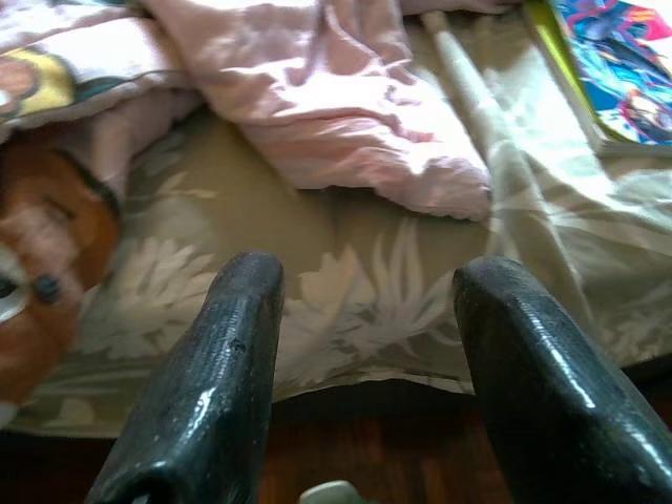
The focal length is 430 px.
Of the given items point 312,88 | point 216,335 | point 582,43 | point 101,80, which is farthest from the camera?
point 582,43

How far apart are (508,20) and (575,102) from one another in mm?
130

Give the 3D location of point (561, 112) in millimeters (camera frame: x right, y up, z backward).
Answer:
(192, 119, -367)

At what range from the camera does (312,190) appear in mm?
292

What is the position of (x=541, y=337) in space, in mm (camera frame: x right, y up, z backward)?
(31, -13, -65)

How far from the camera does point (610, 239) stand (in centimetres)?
31.8

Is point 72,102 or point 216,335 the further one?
point 72,102

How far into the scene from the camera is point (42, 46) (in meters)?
0.237

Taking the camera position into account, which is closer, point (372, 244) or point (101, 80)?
point (101, 80)

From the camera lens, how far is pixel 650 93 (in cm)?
37.0

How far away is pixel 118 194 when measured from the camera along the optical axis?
0.262 meters

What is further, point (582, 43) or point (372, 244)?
point (582, 43)

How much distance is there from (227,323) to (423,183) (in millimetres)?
221

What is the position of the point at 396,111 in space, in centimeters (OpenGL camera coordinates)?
(3.8, 9.2, -28.3)

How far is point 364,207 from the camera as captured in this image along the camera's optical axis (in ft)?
0.961

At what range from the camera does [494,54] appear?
40.4cm

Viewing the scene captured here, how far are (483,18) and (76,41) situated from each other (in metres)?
0.362

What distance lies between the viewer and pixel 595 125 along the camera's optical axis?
34.0 centimetres

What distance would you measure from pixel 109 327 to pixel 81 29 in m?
0.187

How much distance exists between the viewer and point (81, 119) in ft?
0.796

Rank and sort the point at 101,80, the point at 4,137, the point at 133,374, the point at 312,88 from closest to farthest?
the point at 4,137
the point at 101,80
the point at 312,88
the point at 133,374

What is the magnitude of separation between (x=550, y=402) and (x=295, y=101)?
24.1 cm

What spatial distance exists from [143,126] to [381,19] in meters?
0.199
